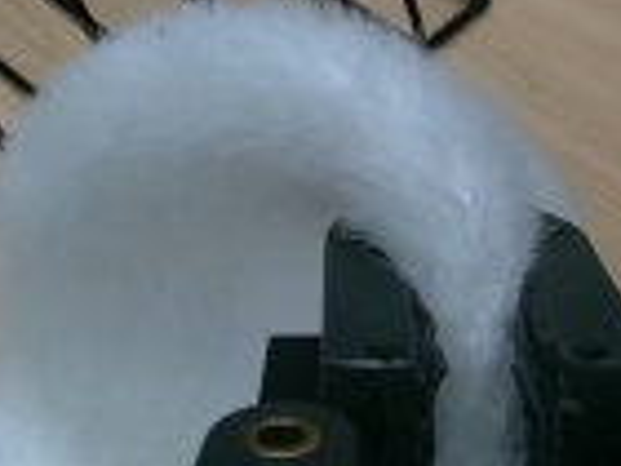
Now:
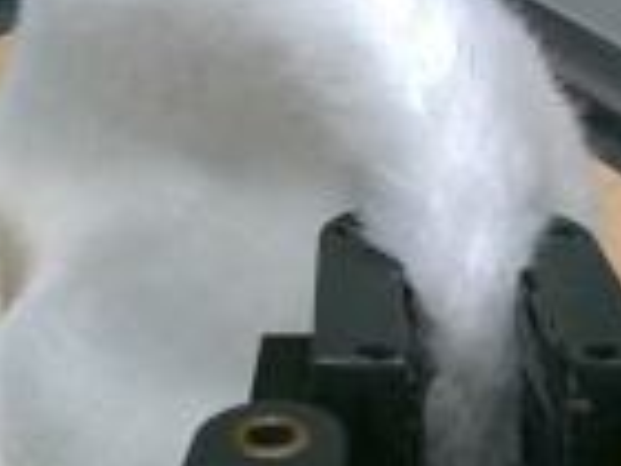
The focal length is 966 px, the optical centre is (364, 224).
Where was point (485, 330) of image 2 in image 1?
moved
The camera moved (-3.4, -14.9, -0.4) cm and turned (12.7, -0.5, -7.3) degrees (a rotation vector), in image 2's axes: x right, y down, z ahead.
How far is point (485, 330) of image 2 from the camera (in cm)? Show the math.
In image 1: it moved, so can't triangulate
Depth by eye ≈ 9.5 cm
